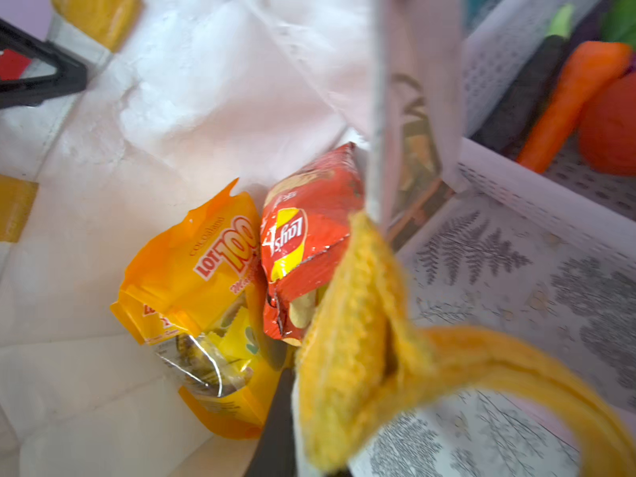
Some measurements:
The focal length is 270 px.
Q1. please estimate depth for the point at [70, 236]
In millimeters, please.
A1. Looks like 193 millimeters.

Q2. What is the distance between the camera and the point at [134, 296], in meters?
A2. The camera is 0.156 meters from the point at [134, 296].

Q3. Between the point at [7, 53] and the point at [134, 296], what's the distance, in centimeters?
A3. My estimate is 14.9 centimeters.

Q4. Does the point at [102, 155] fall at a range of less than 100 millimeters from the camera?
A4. no

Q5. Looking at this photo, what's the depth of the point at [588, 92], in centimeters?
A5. The point at [588, 92] sits about 24.5 centimeters away.

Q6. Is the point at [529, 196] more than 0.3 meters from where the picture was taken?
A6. no

